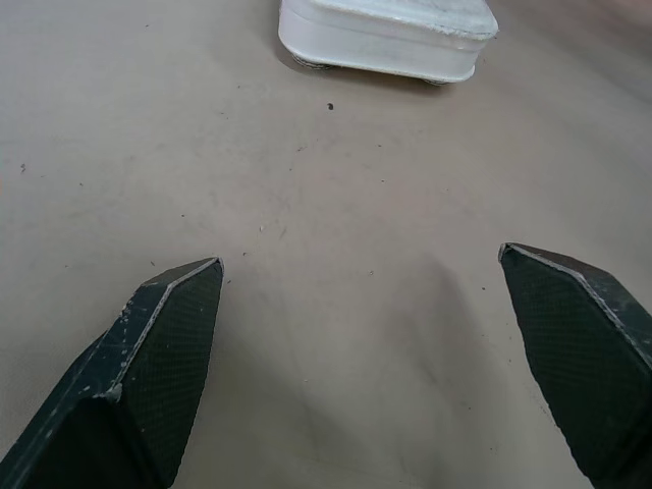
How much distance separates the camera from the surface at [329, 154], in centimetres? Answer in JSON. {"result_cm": 14.8}
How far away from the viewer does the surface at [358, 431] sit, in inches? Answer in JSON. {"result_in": 3.8}
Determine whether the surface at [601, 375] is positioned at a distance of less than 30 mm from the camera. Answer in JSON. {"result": false}
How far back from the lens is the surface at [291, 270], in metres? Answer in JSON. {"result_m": 0.116}
